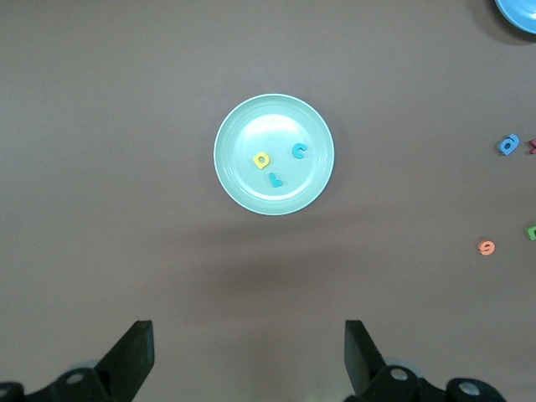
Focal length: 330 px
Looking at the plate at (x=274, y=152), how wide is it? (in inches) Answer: 7.7 in
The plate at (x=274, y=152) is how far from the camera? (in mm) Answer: 551 mm
